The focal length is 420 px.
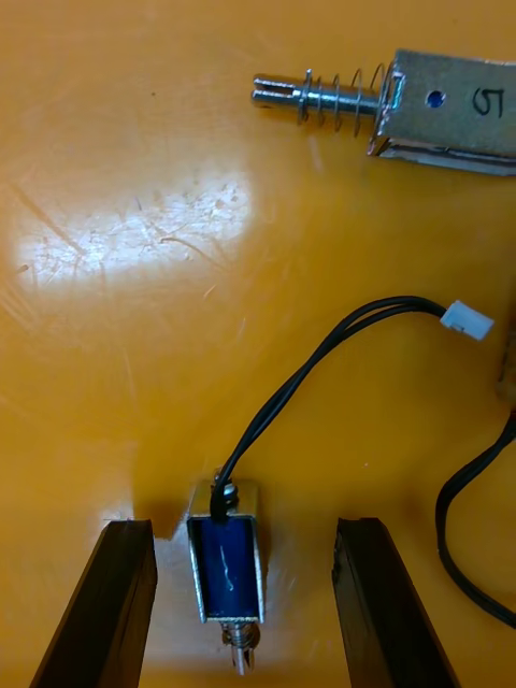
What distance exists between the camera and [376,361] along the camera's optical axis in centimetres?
9.3

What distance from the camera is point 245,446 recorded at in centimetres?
9.8

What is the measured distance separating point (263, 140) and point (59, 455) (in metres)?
0.089

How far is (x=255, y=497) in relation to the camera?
0.097m

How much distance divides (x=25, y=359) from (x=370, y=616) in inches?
3.60

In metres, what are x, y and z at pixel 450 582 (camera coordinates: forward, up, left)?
(0.103, -0.061, -0.050)

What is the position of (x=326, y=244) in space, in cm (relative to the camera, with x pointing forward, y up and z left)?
(8.8, 1.9, -1.6)

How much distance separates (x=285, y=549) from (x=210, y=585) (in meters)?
0.021

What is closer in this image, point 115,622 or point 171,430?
point 115,622

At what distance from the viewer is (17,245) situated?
0.313ft

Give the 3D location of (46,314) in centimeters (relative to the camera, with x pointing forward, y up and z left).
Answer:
(9.8, 0.4, 4.7)

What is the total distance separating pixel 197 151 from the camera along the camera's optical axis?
0.286 feet

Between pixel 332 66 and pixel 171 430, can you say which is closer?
pixel 332 66

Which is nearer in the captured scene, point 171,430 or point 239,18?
point 239,18

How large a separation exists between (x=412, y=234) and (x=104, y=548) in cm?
9.3

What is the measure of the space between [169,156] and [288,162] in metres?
0.025

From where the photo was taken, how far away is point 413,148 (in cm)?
7.7

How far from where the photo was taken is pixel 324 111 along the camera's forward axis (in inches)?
3.04

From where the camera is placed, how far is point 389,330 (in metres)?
0.091

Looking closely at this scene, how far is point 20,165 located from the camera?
0.091m

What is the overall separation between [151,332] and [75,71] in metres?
0.056
